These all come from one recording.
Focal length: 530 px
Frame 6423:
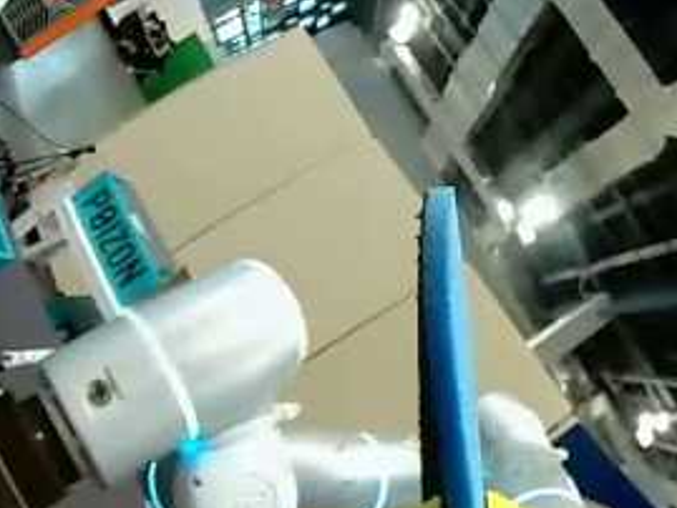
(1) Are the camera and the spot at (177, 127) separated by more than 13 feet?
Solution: no
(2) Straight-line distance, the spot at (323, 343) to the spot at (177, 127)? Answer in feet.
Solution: 4.2 feet
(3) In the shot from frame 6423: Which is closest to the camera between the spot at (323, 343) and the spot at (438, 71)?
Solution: the spot at (323, 343)
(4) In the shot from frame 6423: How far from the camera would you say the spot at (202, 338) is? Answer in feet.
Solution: 1.1 feet
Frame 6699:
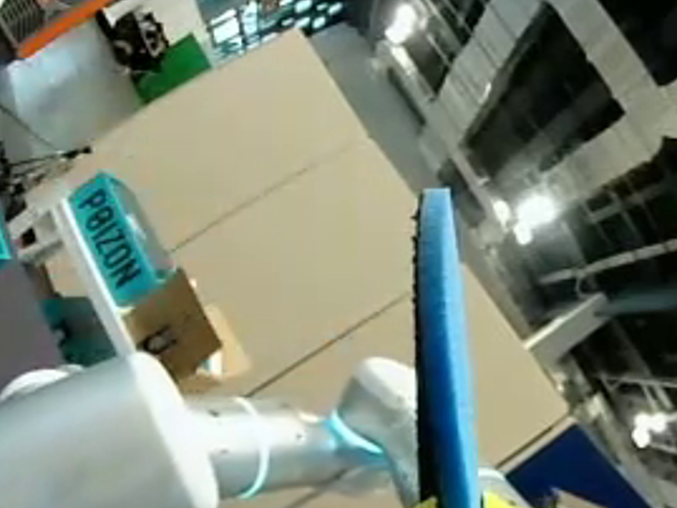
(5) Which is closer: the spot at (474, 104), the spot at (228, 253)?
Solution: the spot at (228, 253)
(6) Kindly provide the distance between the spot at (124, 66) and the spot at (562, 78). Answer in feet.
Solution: 20.2 feet
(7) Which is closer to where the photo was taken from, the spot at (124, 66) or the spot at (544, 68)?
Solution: the spot at (544, 68)
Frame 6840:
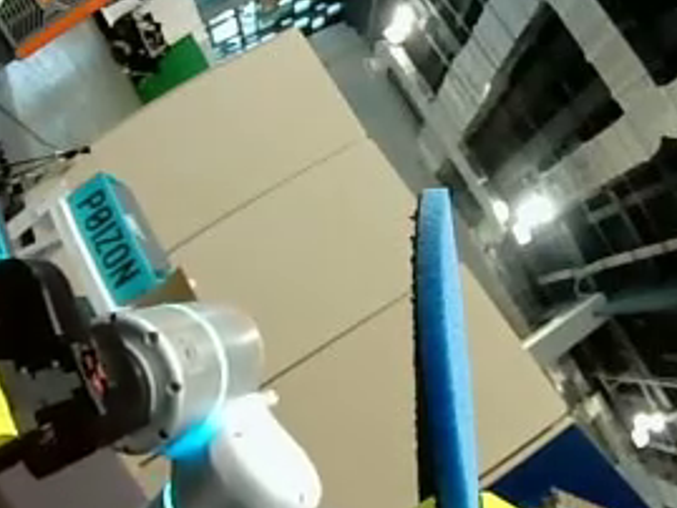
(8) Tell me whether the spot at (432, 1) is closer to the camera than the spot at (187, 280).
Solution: no
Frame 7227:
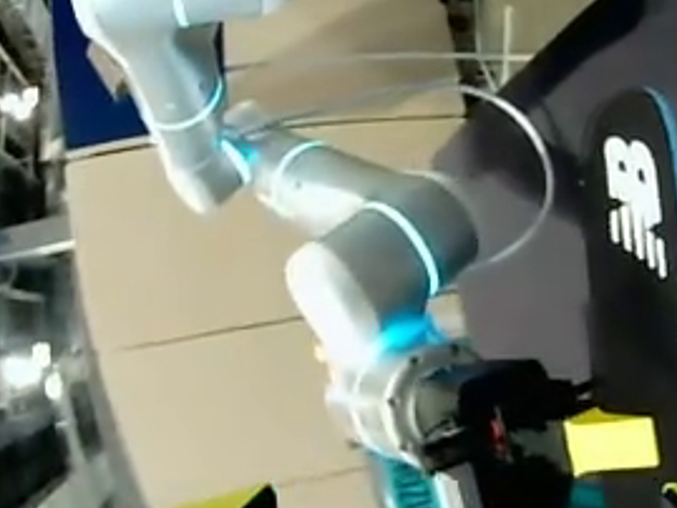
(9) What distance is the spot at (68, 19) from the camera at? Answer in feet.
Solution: 5.2 feet
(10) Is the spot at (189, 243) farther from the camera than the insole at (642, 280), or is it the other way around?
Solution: the spot at (189, 243)
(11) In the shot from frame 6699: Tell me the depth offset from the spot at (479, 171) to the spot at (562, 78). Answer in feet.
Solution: -8.2 feet
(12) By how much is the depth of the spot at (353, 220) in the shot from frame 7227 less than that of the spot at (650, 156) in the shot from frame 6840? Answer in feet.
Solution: 14.7 feet
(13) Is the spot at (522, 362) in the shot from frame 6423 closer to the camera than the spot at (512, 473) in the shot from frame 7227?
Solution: no
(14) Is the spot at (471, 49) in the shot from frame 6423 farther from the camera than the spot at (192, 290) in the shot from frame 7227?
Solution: yes
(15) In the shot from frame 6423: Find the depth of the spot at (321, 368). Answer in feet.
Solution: 7.2 feet
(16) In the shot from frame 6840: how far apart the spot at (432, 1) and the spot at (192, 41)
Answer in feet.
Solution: 12.1 feet
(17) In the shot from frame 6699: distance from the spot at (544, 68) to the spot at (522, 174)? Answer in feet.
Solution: 6.0 feet
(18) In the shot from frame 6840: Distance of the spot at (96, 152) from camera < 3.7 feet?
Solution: no
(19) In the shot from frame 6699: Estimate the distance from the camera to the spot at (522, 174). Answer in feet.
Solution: 24.3 feet
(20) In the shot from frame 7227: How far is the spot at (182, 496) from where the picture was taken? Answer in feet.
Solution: 7.2 feet
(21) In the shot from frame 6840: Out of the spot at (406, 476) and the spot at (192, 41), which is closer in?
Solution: the spot at (406, 476)
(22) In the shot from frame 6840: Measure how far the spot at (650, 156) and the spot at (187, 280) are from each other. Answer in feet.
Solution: 17.1 feet
